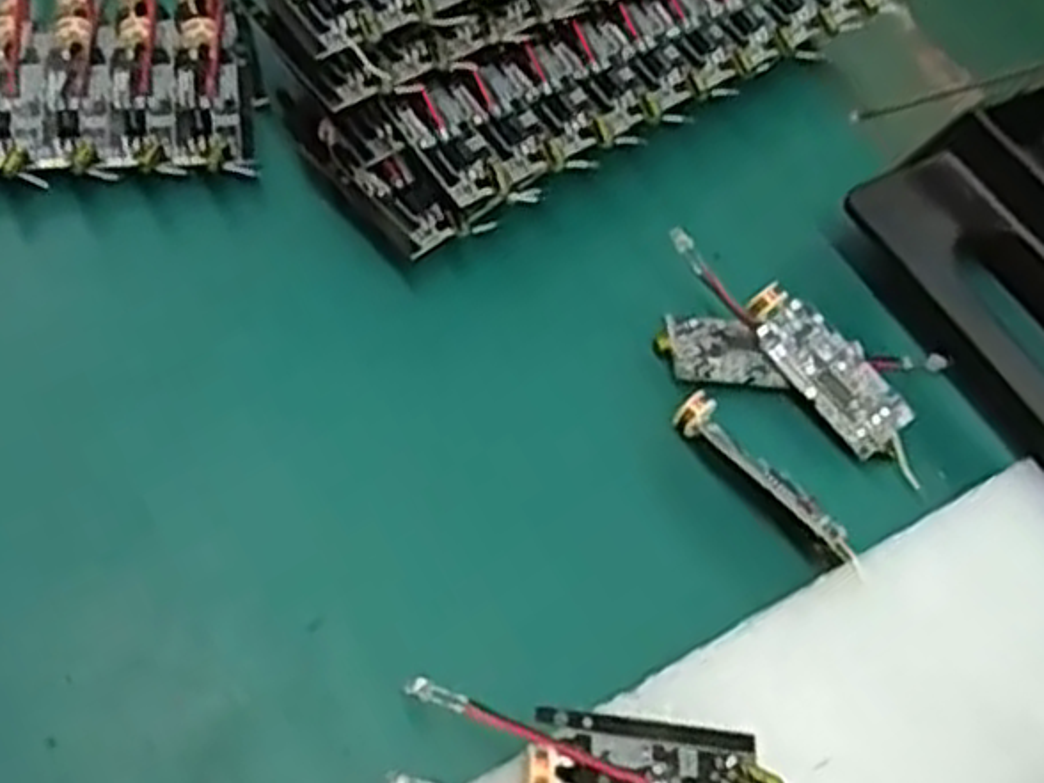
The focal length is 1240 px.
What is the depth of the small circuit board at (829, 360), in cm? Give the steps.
Opposite edges: (753, 296), (893, 448)
Actual span ≈ 4.7 cm
Span in the image = √((893 − 753)² + (448 − 296)²) = 207 px
Distance = focal length × actual span ÷ span in the image = 1240 × 4.7 ÷ 207 = 28.2 cm
